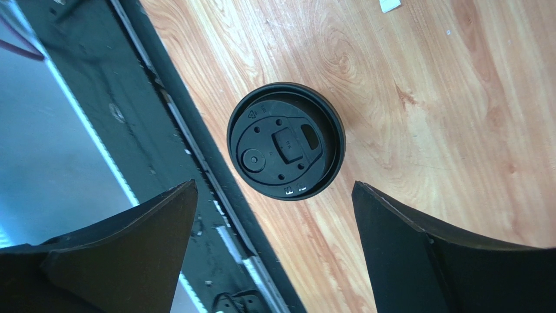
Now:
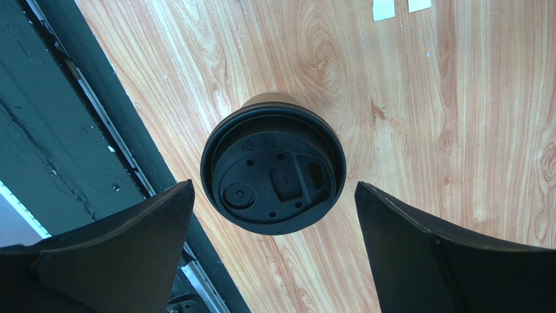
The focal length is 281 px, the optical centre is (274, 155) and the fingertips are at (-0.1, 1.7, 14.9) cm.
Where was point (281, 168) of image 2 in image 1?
[281, 133]
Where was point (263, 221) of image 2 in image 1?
[275, 184]
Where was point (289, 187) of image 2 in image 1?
[292, 151]
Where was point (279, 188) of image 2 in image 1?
[283, 152]
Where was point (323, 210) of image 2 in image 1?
[323, 171]
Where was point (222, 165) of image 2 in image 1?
[236, 133]
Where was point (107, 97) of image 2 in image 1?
[187, 113]
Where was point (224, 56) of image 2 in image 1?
[261, 67]
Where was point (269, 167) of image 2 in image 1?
[271, 132]
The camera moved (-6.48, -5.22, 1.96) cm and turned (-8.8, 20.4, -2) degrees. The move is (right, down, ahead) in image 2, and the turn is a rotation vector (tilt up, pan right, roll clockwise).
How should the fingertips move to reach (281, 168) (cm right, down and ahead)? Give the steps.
Match in image 1: (281, 133)
Lens distortion: small
Corrected for the turn = (281, 133) rotated by (8.8, -20.4, 2) degrees = (178, 84)
Shift in x = 178 − 281 = -103 px
Pixels from centre = 178 − 274 = -96 px
Depth = (focal length × move right − pixels from centre × move ahead) ÷ shift = (281 × (-6.48) − (-96) × 1.96) ÷ (-103) = (-1820.88 − (-188.16)) ÷ (-103) = -1632.72 ÷ (-103) = 15.9 cm
Right of the camera = (x − centre x) × depth ÷ focal length = (281 − 274) × 15.9 ÷ 281 = 0.4 cm
Down from the camera = (y − centre y) × depth ÷ focal length = (168 − 155) × 15.9 ÷ 281 = 0.7 cm
Offset = (right, down, depth) − fingertips = (0.4, 0.7, 15.9) − (-0.1, 1.7, 14.9) = (0.5, -1.0, 1.0) cm
Is that point where the fingertips would close? maybe
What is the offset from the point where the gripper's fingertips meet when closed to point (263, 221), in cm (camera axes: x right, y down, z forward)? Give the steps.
Match in image 1: (275, 184)
Lens distortion: small
Corrected for the turn = (275, 184) rotated by (8.8, -20.4, 2) degrees = (170, 139)
Shift in x = 170 − 263 = -93 px
Pixels from centre = 170 − 274 = -104 px
Depth = (focal length × move right − pixels from centre × move ahead) ÷ shift = (281 × (-6.48) − (-104) × 1.96) ÷ (-93) = (-1820.88 − (-203.84)) ÷ (-93) = -1617.04 ÷ (-93) = 17.4 cm
Right of the camera = (x − centre x) × depth ÷ focal length = (263 − 274) × 17.4 ÷ 281 = -0.7 cm
Down from the camera = (y − centre y) × depth ÷ focal length = (221 − 155) × 17.4 ÷ 281 = 4.1 cm
Offset = (right, down, depth) − fingertips = (-0.7, 4.1, 17.4) − (-0.1, 1.7, 14.9) = (-0.6, 2.4, 2.5) cm
Is that point where the fingertips would close? no
